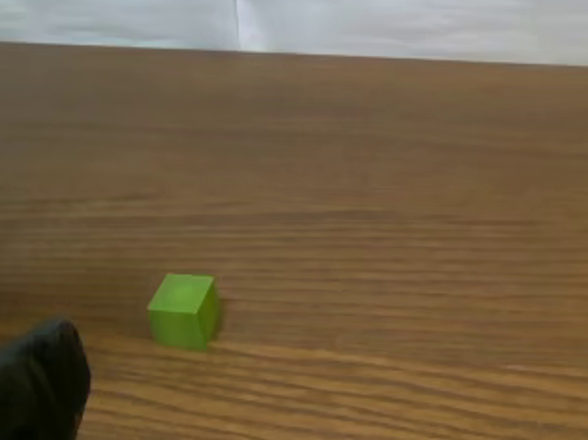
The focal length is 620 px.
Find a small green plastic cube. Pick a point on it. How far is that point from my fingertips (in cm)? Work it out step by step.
Where the fingertips would meet: pixel (390, 350), depth: about 9.8 cm
Small green plastic cube: pixel (185, 305), depth: about 30.8 cm
Ahead = object depth - fingertip depth = 30.8 - 9.8 = 21.0 cm
Right of the fingertips: about -10.2 cm
Down from the fingertips: about 4.0 cm
Distance = sqrt(ahead^2 + right^2 + down^2) = sqrt(21.0^2 + (-10.2)^2 + 4.0^2) = 23.7 cm
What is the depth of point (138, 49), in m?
0.651
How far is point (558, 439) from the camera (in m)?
0.275
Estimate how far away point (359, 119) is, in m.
0.523
